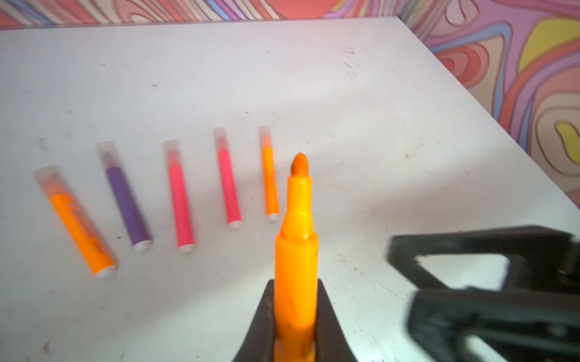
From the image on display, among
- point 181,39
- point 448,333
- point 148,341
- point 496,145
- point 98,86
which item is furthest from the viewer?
point 496,145

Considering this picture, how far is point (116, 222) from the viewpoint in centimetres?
21.9

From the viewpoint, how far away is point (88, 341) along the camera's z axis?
177mm

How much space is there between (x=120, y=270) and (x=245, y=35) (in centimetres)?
41.6

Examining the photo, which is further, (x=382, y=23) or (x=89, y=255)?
(x=382, y=23)

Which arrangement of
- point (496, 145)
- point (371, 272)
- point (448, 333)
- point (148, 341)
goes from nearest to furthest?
1. point (448, 333)
2. point (148, 341)
3. point (371, 272)
4. point (496, 145)

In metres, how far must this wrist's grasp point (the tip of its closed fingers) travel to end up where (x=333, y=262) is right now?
0.174

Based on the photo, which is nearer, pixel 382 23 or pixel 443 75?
pixel 443 75

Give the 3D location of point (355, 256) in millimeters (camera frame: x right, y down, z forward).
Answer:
(81, 96, 263)

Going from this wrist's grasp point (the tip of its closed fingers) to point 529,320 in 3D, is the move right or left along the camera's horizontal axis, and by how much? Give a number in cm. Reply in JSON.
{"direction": "right", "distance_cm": 6.3}

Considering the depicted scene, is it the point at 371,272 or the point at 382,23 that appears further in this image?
the point at 382,23

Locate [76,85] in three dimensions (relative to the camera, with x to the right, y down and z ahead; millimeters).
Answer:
(-296, -118, 278)

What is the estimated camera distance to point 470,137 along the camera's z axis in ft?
1.409

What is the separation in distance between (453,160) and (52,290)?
22.65 inches

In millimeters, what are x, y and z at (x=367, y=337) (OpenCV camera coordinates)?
(84, 168, 227)

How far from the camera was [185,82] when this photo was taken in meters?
0.322

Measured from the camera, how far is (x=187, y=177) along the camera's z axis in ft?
0.843

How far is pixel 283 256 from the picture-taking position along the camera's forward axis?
64 mm

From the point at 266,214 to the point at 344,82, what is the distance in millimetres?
305

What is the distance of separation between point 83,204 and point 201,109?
0.176m

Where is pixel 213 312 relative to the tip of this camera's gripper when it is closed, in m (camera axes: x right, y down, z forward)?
(-0.078, 0.076, 0.110)

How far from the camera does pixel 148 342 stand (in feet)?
0.605

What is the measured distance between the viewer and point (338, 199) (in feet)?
0.962

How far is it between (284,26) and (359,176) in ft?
1.190

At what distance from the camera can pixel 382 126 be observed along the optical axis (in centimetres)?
38.2

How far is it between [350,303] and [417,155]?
0.273 metres

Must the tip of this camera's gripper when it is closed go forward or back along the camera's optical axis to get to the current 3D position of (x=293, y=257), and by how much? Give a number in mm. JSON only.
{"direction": "back", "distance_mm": 31}
